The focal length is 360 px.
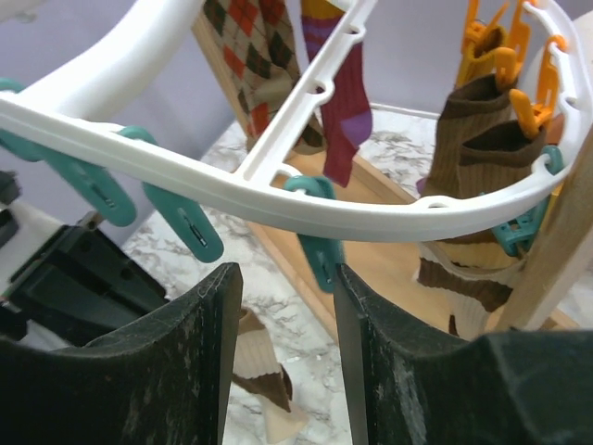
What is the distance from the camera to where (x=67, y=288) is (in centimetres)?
22.8

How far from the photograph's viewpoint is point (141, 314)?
252 mm

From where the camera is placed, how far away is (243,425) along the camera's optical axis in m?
0.503

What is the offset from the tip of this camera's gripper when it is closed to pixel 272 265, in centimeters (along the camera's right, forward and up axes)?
(-4.1, 49.1, -5.1)

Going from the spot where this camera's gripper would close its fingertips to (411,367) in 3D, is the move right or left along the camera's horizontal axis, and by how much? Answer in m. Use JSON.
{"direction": "right", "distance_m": 0.020}

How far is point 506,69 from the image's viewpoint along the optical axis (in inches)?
11.42

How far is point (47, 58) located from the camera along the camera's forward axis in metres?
0.590

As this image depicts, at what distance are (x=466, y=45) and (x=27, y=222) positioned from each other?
380 mm

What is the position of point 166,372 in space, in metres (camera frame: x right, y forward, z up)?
(-0.026, 0.071, -0.029)

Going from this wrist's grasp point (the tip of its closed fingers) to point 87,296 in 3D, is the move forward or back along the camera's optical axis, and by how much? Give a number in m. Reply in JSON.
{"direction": "forward", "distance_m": 0.086}

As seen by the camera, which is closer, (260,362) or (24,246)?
(24,246)

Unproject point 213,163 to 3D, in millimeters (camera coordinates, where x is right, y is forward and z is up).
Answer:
(-198, 839, 142)

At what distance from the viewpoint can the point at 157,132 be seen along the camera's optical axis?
2.613ft

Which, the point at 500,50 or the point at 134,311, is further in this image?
the point at 500,50

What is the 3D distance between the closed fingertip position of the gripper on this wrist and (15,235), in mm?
186

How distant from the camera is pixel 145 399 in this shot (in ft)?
0.201

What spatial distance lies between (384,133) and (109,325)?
2.165 ft

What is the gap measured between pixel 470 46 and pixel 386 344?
347 mm

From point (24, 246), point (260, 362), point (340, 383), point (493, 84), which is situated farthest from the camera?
point (340, 383)

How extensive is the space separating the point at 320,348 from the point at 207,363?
0.465m

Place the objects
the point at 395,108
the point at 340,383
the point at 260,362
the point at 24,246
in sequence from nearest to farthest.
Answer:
the point at 24,246 < the point at 260,362 < the point at 340,383 < the point at 395,108

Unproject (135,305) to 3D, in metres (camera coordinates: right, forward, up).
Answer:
(-0.113, 0.250, -0.055)

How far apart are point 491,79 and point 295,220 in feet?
0.911

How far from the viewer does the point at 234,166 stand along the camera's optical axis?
0.816m

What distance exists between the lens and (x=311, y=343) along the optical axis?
544mm

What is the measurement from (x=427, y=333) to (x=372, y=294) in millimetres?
30
